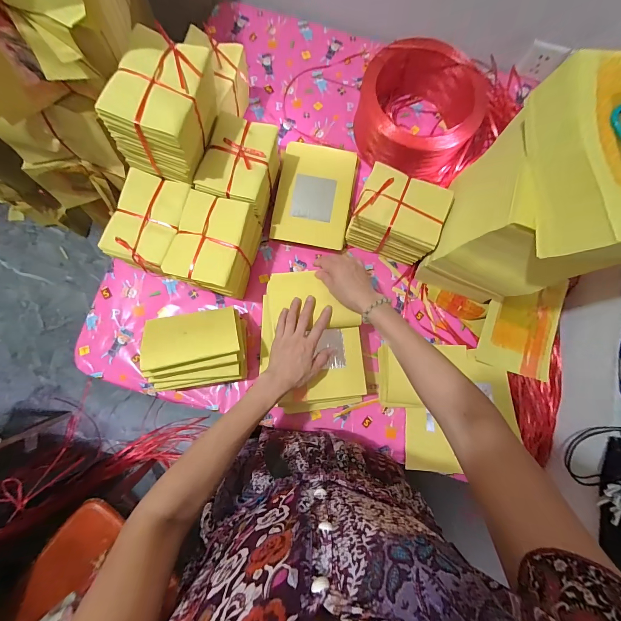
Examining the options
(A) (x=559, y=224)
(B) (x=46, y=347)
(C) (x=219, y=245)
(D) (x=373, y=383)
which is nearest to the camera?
(A) (x=559, y=224)

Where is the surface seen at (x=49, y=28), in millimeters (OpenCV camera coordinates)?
(-368, -396, 427)

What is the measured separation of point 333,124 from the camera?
752 millimetres

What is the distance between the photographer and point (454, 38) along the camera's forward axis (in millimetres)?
960

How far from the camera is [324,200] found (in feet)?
2.17

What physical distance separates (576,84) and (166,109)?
1.767ft

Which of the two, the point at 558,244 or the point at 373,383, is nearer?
the point at 558,244

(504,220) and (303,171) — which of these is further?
(303,171)

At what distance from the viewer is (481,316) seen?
2.083 ft

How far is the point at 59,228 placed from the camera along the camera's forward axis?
134.0 centimetres

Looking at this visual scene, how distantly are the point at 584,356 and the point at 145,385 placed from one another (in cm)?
87.6

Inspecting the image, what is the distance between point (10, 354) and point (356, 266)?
63.19 inches

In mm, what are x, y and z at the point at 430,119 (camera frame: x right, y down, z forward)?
(305, -484, 769)

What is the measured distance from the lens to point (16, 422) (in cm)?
136.6

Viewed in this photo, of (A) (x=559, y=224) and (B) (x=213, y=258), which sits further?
(B) (x=213, y=258)

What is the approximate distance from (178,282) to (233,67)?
0.46 meters

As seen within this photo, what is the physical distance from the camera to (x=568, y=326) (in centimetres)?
64.2

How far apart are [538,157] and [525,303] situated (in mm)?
354

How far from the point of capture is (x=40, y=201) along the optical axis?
117.6 centimetres

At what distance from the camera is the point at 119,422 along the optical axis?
1296 mm

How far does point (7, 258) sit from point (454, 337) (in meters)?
1.79

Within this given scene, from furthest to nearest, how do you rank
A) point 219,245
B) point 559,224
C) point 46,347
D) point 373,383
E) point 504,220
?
point 46,347 → point 373,383 → point 219,245 → point 504,220 → point 559,224

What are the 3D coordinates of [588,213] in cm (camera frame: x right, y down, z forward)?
(31.2, -10.8, 34.0)
